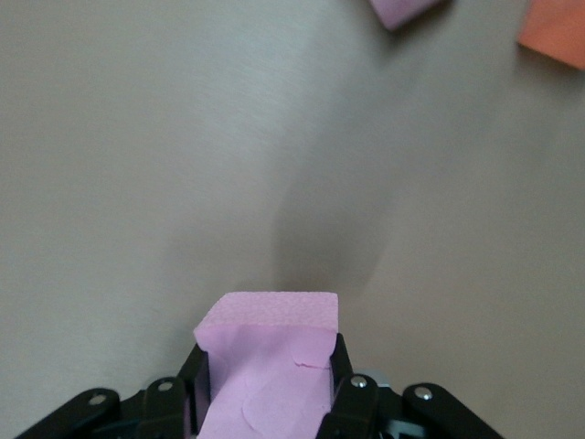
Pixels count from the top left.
> How far away does the surface at [287, 366] sit from the point where this was shot?
A) 5in
B) 8in
A) 5in
> Straight-line distance, the pink cube at [267, 352] to the surface at [519, 377]?
A) 10in
B) 3in
C) 5in
A) 10in
> Distance between the surface at [535, 201] and the surface at [307, 151] please
A) 4in
B) 20in
C) 7in
D) 12in
C) 7in
